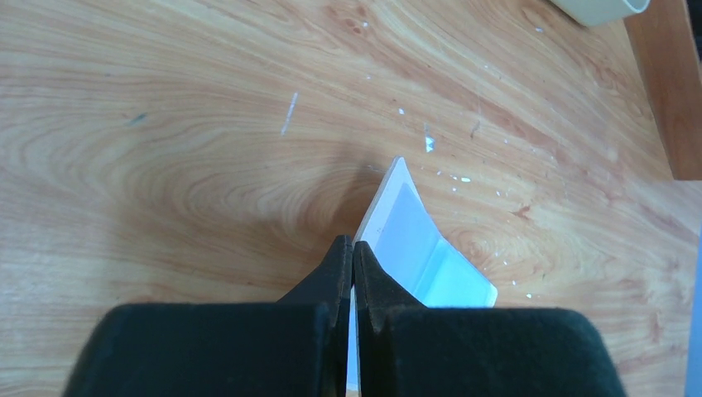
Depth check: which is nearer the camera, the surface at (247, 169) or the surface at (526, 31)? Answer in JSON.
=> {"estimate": "surface at (247, 169)"}
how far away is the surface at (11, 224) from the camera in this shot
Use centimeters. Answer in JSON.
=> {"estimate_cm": 11.8}
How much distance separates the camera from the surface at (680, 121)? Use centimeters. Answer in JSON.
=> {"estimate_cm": 42.7}
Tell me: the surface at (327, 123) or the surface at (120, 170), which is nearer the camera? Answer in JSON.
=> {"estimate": "surface at (120, 170)"}
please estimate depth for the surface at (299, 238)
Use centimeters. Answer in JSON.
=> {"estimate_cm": 17.7}
